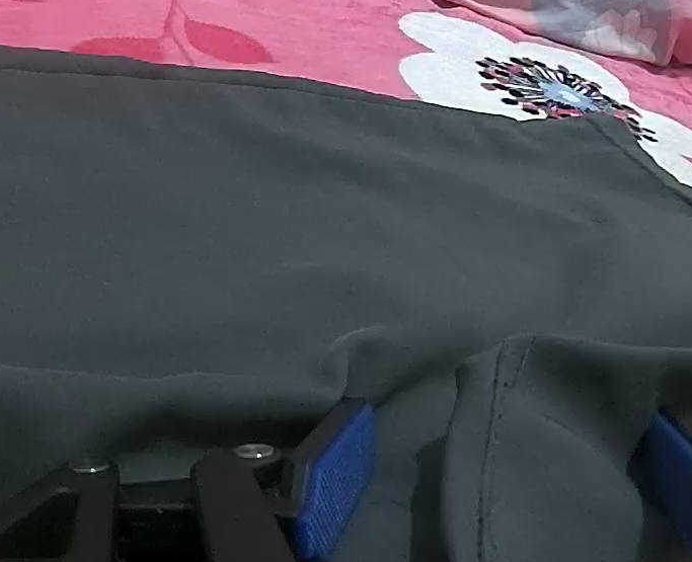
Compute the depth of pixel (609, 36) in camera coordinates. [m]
0.620 m or so.
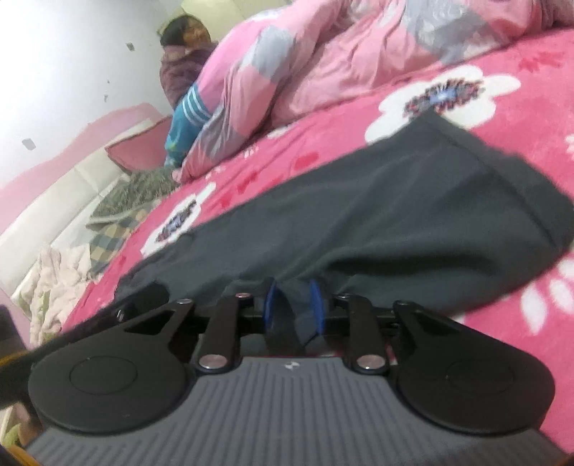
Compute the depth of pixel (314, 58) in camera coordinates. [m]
0.627 m or so.
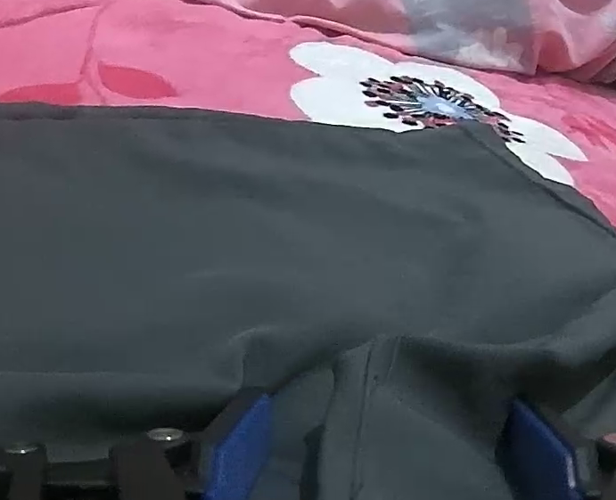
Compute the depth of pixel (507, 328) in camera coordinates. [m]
0.225 m or so.
